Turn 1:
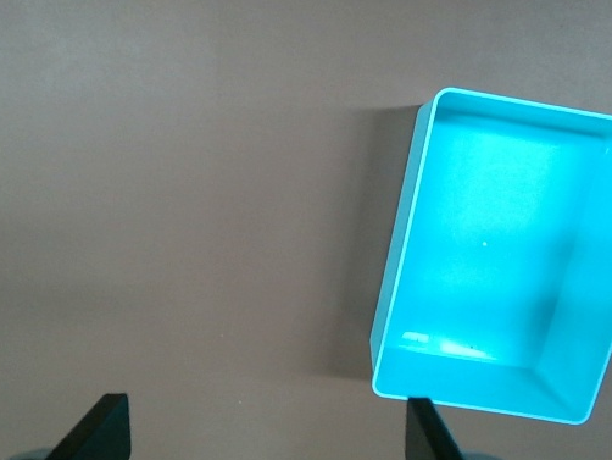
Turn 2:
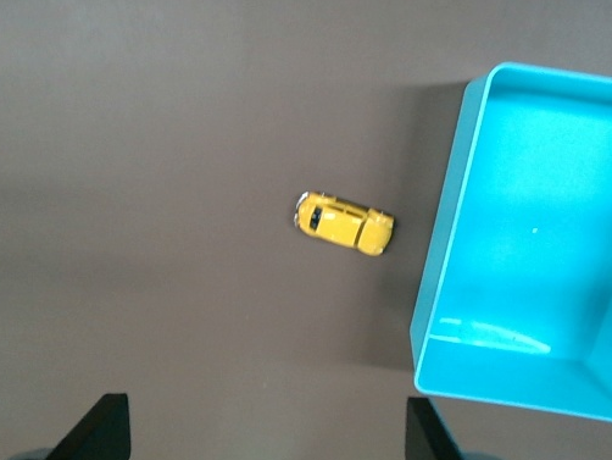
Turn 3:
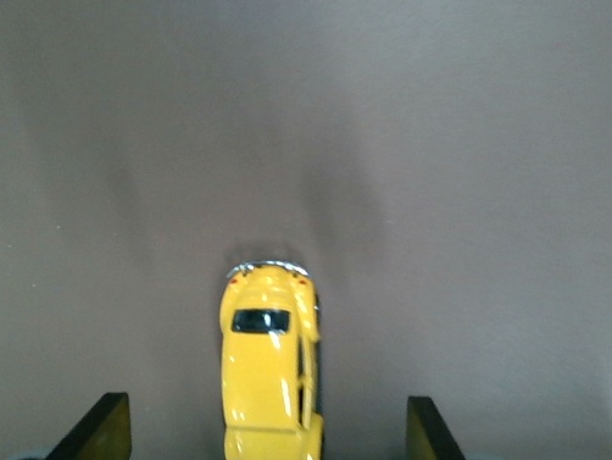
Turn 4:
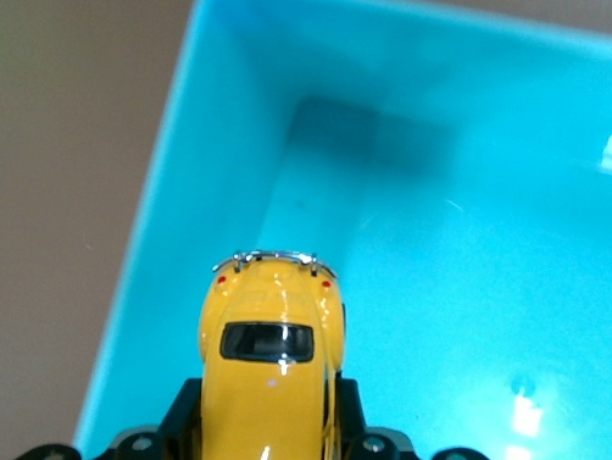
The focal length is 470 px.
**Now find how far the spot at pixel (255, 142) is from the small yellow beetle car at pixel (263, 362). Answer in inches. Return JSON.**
{"result_in": 4.8}

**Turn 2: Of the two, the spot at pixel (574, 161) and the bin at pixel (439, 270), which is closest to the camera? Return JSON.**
{"result": "bin at pixel (439, 270)"}

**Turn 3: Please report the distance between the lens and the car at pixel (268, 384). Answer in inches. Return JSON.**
{"result_in": 7.5}

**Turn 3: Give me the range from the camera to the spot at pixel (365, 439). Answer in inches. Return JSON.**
{"result_in": 9.0}

